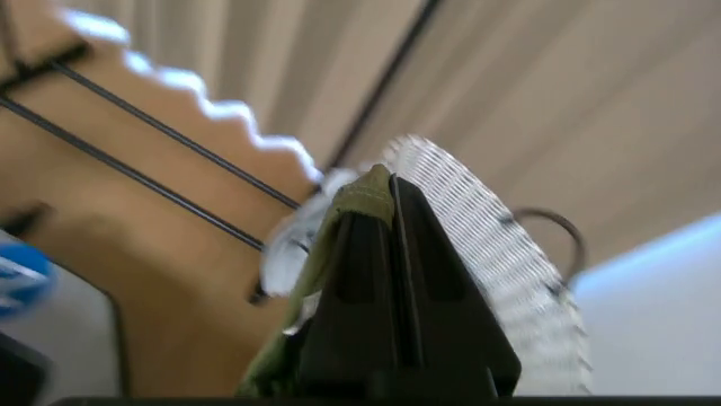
**What distance separates the spot at pixel (601, 184) from the camera?**
Approximately 83.1 centimeters.

**Tell me how far into the scene the spot at pixel (69, 243) sits, measured from the camera.**
Approximately 68.5 centimeters.

**Which sits further from the lens, the spot at pixel (316, 168) or the spot at pixel (70, 184)?**
The spot at pixel (316, 168).

**What's the range from the camera to the spot at pixel (701, 203)?**
Approximately 73.8 centimeters.

**Depth estimate for the spot at pixel (122, 160), please.**
Approximately 80.2 centimeters.

**Depth reading at the spot at pixel (141, 263)?**
Approximately 71.9 centimeters.

